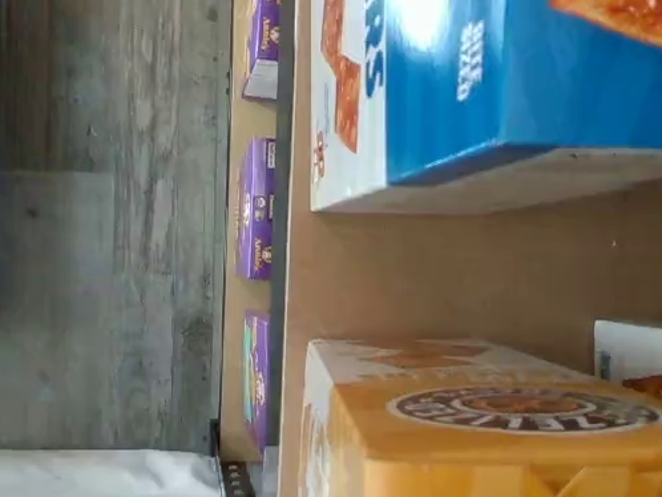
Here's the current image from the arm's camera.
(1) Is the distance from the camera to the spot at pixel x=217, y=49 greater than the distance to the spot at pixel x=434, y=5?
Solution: yes
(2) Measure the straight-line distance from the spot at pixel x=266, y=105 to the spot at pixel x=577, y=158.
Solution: 859 millimetres
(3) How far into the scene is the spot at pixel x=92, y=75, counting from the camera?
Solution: 1012 millimetres
